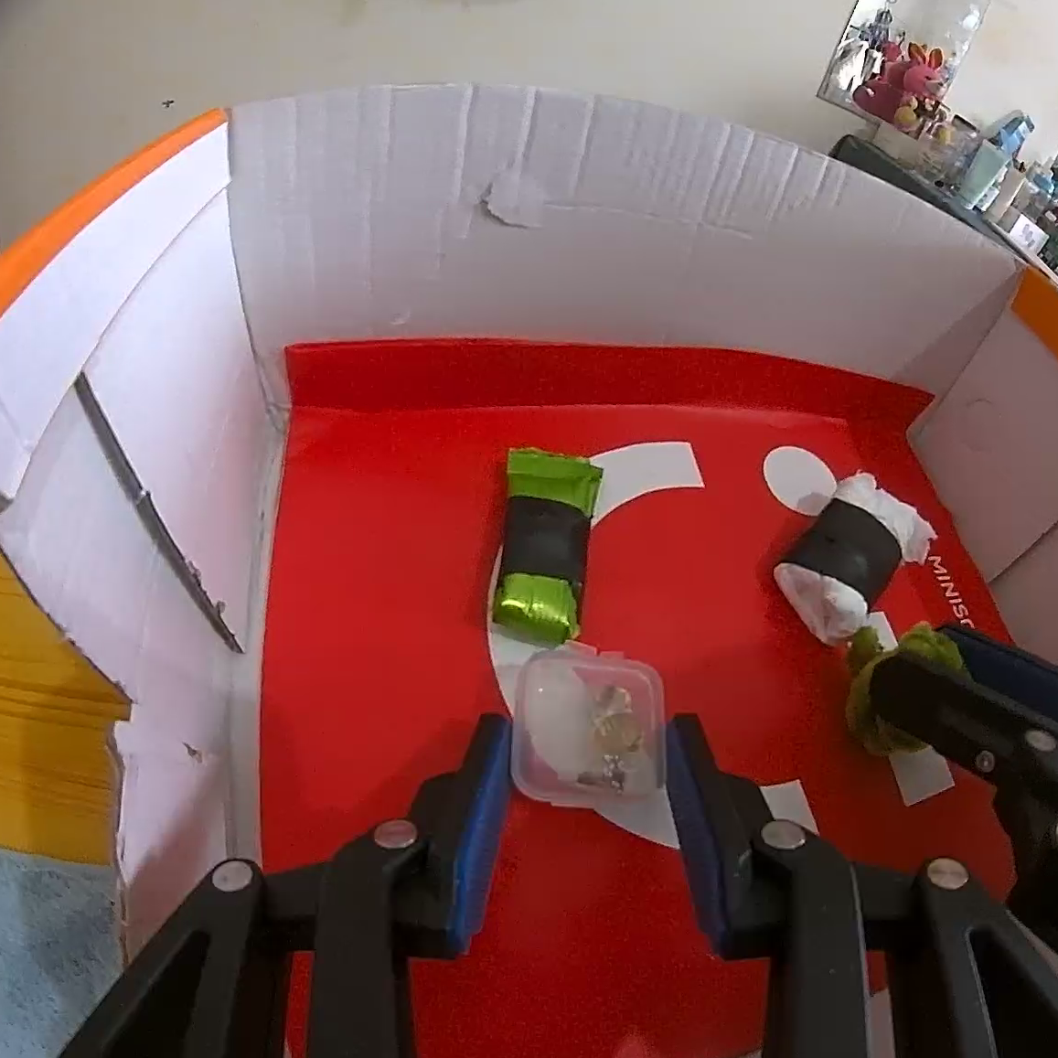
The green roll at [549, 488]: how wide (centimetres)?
Approx. 2.2 centimetres.
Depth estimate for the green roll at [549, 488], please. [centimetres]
Approx. 15.5 centimetres.
